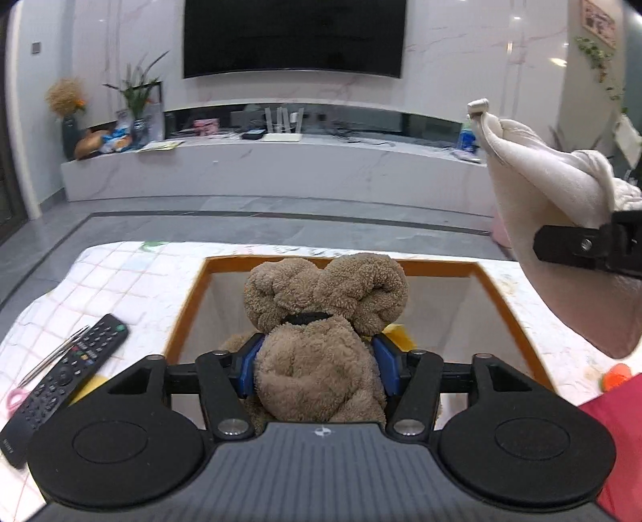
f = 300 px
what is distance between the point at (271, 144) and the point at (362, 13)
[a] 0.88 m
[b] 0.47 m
[a]
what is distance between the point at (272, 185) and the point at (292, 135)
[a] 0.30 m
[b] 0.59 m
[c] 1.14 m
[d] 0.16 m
[a]
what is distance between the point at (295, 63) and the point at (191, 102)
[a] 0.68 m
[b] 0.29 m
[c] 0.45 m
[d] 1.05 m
[a]
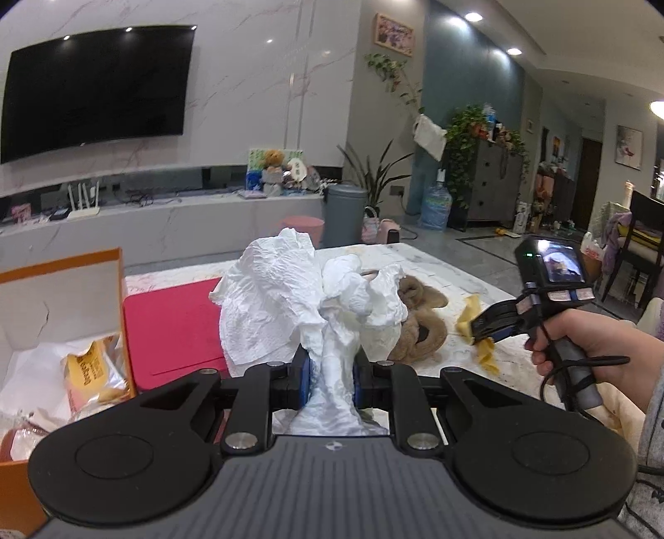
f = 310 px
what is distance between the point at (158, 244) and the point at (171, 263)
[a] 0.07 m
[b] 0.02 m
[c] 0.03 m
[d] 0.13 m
[d]
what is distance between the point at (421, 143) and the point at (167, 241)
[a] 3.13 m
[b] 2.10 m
[b]
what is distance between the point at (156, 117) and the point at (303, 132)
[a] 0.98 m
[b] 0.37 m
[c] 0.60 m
[a]
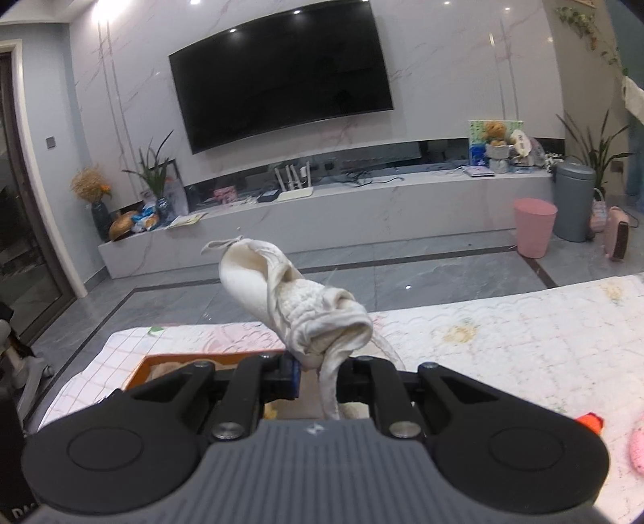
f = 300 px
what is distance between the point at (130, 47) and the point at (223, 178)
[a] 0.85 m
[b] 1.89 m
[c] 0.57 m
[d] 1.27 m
[d]
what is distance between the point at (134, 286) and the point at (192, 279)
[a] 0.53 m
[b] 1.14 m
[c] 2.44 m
[a]
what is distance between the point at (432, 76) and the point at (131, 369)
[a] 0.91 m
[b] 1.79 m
[b]
